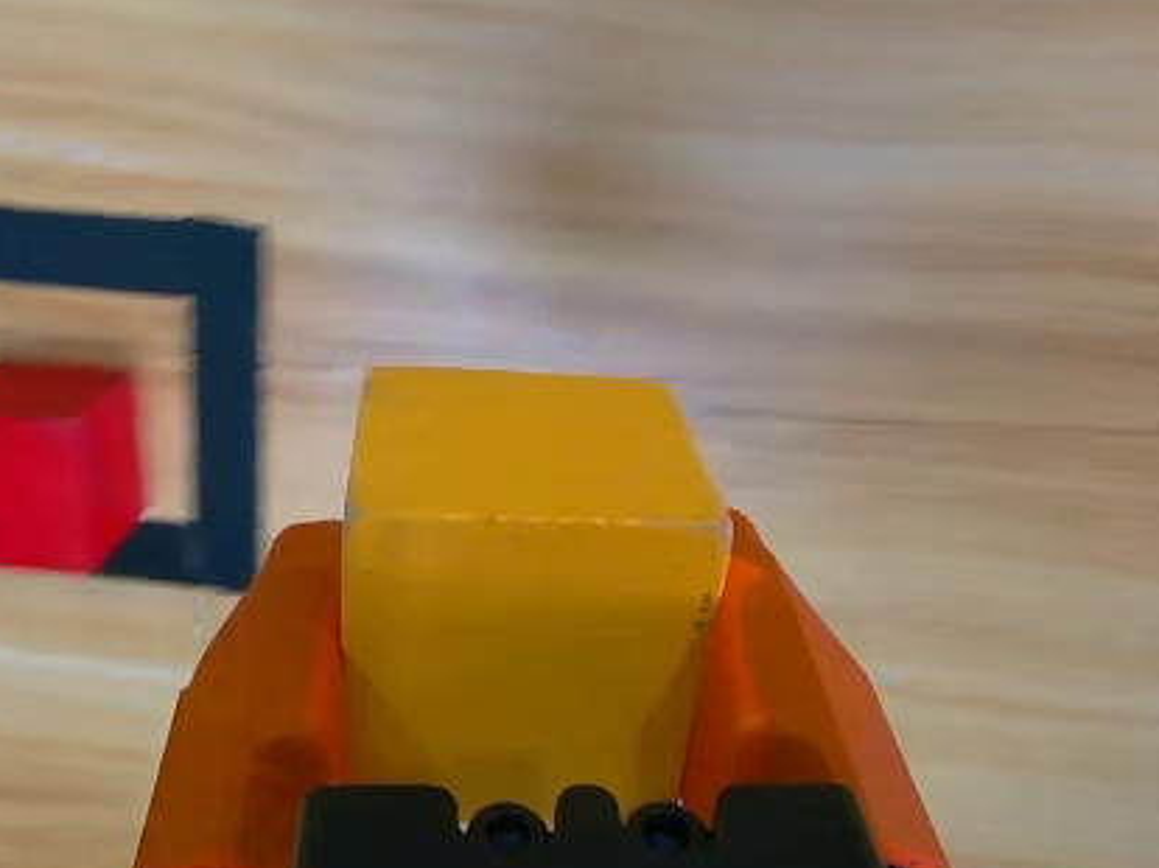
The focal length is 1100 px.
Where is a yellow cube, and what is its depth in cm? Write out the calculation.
Location: (533, 516)
Edges: (344, 586), (716, 606)
Size in the image = √((716 - 344)² + (606 - 586)²) = 373 px
Physical size ≈ 4.0 cm
Depth = focal length × physical size / size in the image = 1100 × 4.0 / 373 = 11.8 cm
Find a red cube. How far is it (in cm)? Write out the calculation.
Location: (29, 474)
Edges: (27, 365), (27, 564)
Size in the image = 564 - 365 = 199 px
Physical size ≈ 5.1 cm
Depth = focal length × physical size / size in the image = 1100 × 5.1 / 199 = 28.2 cm
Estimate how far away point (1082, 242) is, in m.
0.245
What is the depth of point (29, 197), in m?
0.269
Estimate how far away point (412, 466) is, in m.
0.121
